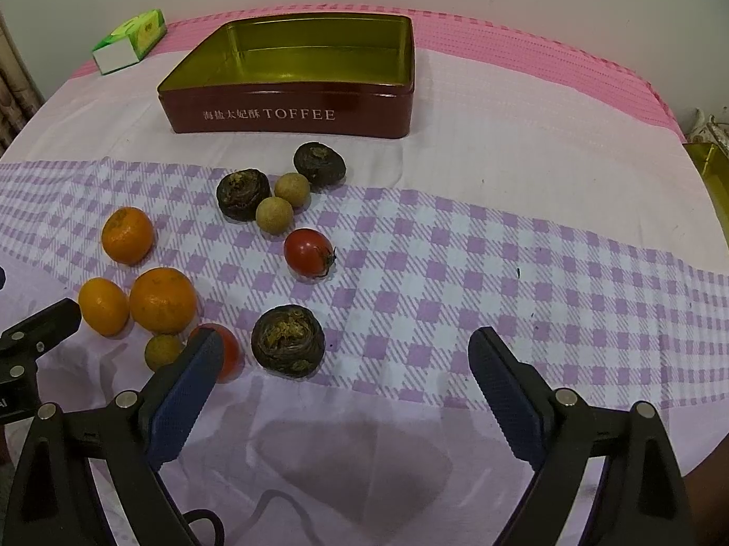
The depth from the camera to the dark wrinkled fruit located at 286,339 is 153 millimeters.
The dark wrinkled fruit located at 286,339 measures 38 millimeters across.
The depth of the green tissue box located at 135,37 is 376 millimeters.
